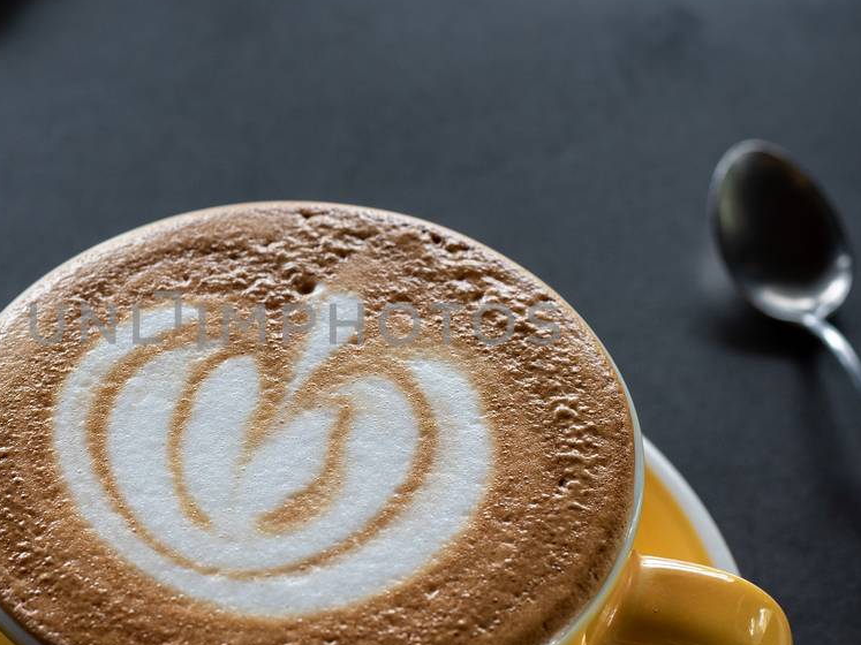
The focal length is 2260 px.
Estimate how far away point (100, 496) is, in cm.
32.0
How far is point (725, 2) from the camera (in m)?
0.542
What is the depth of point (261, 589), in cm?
30.8
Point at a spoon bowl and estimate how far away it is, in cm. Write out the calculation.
Position in the image: (779, 234)
Edges: (733, 145), (823, 317)
Span in pixels = sqrt((823 - 733)**2 + (317 - 145)**2) = 194 px
True span ~ 4.0 cm
Depth = focal length * true span / span in pixels = 2260 * 4.0 / 194 = 46.6 cm
